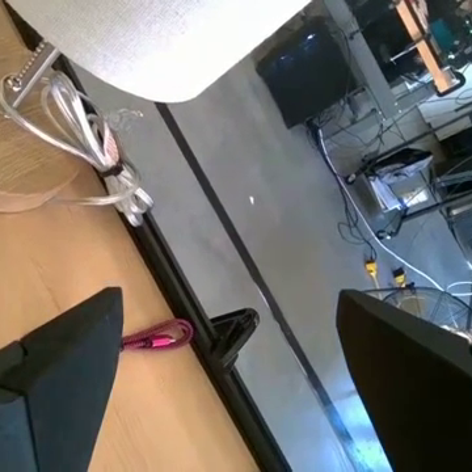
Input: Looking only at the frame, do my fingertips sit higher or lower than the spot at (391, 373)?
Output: In the frame, the fingertips appear higher than the spot at (391, 373).
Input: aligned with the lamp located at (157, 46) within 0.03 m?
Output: no
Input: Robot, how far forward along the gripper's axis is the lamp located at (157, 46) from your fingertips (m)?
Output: The gripper's remaining advance to be level with the lamp located at (157, 46) is 0.102 m.
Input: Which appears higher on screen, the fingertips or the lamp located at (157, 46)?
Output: The lamp located at (157, 46) is higher in the photo.
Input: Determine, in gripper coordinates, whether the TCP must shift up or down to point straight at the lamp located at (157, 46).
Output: In the gripper frame, the vertical direction toward the lamp located at (157, 46) is up.
